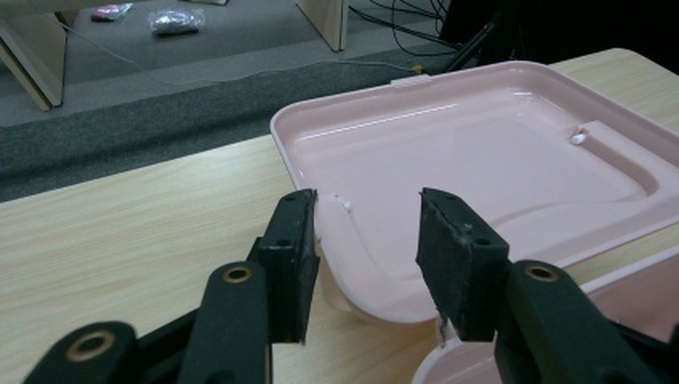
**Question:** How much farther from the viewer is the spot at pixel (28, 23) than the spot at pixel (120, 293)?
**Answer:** 1010 millimetres.

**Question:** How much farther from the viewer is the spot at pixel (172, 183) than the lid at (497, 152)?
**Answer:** 78 millimetres.

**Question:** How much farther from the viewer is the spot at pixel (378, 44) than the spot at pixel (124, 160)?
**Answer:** 535 millimetres.

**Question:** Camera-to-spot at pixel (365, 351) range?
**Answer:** 229 millimetres.

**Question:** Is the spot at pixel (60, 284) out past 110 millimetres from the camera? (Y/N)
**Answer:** Y.

